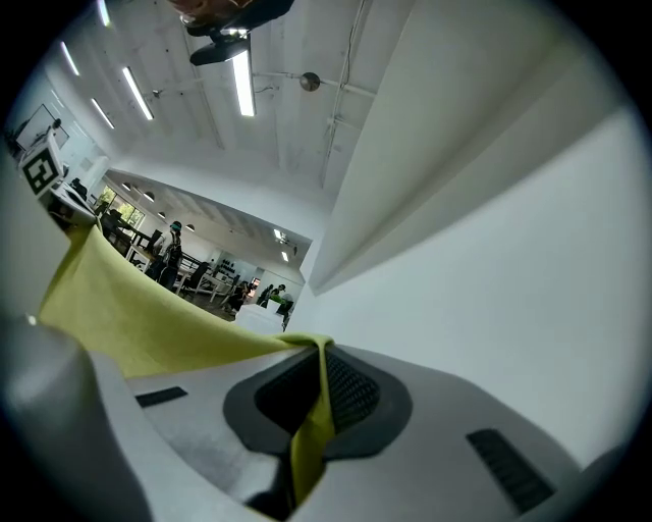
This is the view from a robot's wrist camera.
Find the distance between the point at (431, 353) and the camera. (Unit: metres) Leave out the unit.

0.128

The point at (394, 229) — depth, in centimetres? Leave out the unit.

35.6

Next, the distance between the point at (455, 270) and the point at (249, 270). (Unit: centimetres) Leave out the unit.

574.0

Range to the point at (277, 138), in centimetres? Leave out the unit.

191.0

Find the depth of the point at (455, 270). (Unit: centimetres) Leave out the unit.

14.0

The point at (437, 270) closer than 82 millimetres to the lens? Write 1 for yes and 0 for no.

0

